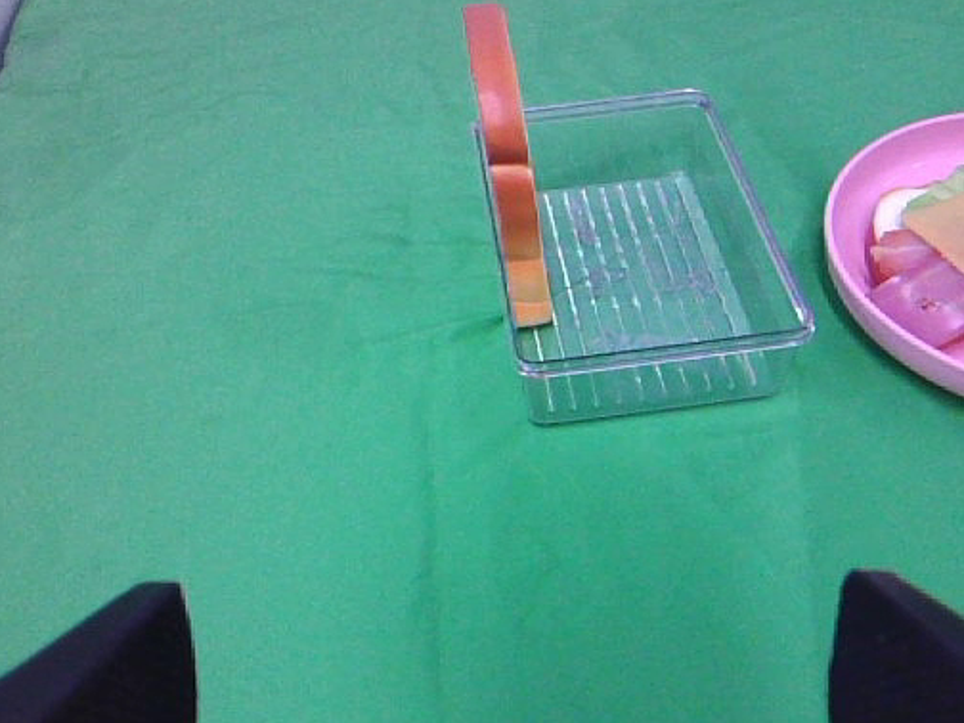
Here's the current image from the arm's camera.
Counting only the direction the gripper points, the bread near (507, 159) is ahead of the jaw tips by 317 mm.
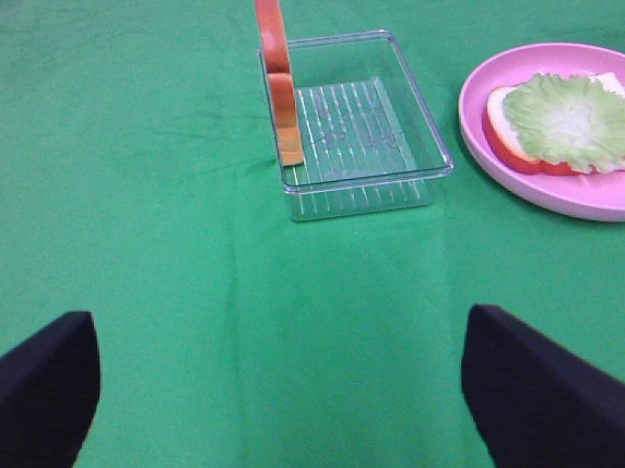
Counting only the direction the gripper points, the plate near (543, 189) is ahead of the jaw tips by 291 mm.
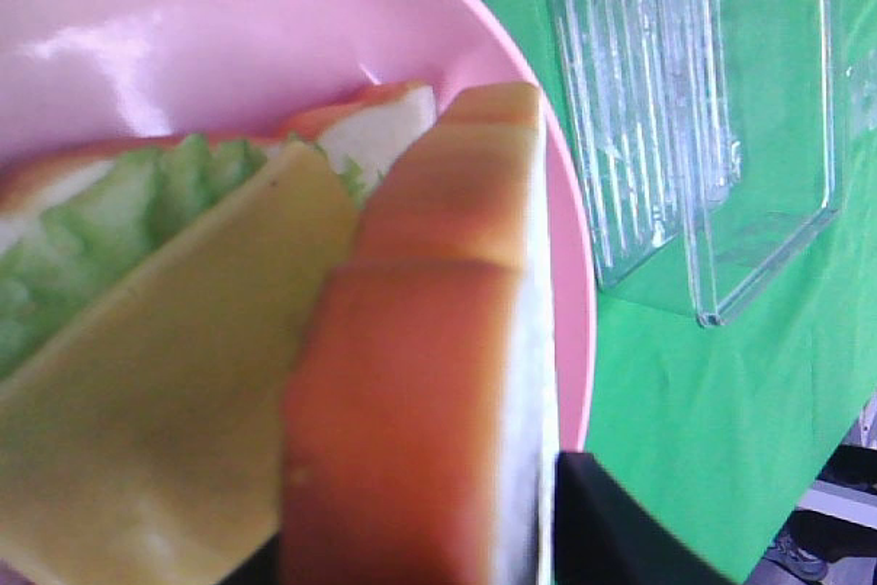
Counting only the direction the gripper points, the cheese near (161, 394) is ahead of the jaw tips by 8 mm.
